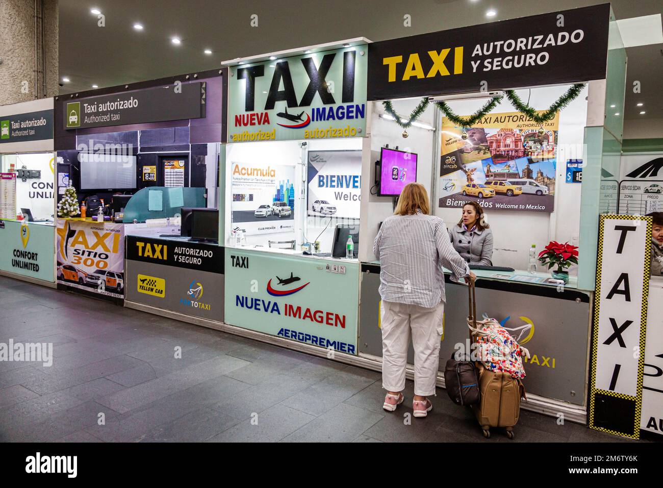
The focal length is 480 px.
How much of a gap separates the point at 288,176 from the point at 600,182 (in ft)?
11.1

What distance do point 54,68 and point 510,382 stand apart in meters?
8.32

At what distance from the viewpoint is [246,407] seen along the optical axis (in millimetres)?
3266

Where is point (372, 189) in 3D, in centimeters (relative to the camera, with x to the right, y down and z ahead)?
(35, -47, 410)

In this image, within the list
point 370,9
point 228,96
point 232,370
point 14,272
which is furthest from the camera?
point 14,272

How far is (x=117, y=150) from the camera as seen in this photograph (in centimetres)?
783

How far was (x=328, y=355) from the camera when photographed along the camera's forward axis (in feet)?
14.0

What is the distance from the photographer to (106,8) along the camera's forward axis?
7.05 meters

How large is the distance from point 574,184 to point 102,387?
15.2 feet

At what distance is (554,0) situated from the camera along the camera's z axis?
555 centimetres

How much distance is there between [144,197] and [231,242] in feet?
6.23

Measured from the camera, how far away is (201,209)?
17.5 ft

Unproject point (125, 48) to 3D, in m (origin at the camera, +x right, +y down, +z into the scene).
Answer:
(-3.94, -3.73, 9.12)

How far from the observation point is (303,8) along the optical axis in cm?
641

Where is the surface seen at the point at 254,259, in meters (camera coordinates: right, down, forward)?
(-0.77, 0.15, 4.76)

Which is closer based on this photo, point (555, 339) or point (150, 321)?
point (555, 339)

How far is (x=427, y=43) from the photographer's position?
371cm

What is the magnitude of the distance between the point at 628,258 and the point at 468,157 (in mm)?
2623

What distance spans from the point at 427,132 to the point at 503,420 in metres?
3.11

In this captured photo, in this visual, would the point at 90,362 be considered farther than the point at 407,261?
Yes

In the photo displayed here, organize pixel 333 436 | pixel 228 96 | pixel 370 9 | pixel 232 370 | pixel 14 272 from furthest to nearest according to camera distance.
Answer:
pixel 14 272, pixel 370 9, pixel 228 96, pixel 232 370, pixel 333 436

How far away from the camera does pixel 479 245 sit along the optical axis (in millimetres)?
4504

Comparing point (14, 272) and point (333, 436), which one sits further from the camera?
point (14, 272)
